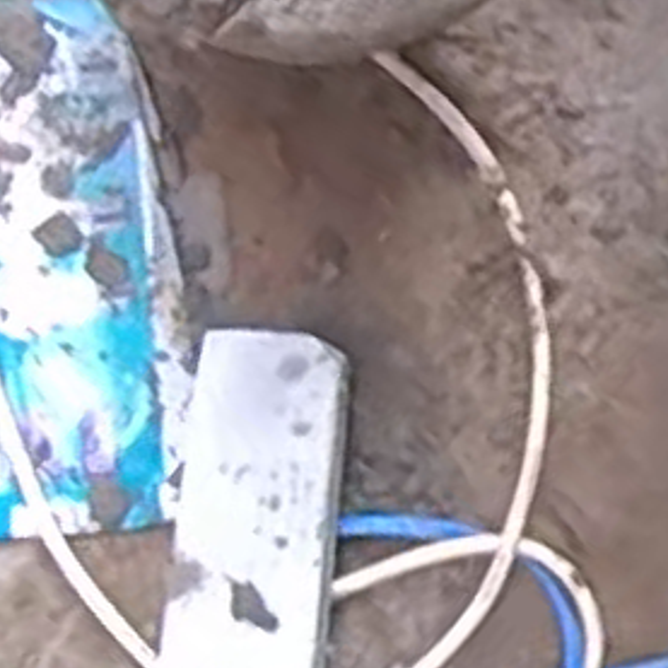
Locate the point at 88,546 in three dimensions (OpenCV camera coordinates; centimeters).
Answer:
(-13.1, 11.4, 78.1)

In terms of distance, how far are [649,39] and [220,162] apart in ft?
0.85

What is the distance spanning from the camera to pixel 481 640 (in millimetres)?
765

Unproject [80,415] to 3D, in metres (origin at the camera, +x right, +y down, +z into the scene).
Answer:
(-0.136, 0.044, 0.787)

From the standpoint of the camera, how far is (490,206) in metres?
0.83

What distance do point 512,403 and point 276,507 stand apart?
0.16m

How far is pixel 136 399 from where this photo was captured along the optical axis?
791 millimetres

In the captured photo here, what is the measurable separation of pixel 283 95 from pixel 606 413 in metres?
0.26

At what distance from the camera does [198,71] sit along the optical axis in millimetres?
848

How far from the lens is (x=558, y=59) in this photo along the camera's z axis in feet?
2.78

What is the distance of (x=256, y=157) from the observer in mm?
842

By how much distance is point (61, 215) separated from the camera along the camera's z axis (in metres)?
0.82

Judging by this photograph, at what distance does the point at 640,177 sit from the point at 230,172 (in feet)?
0.77

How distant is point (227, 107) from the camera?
2.775ft

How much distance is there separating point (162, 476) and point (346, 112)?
0.24 m

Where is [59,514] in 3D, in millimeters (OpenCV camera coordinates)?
(-146, 96, 777)

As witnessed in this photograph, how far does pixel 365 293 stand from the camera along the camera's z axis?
81.9cm

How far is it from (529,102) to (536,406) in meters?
0.18
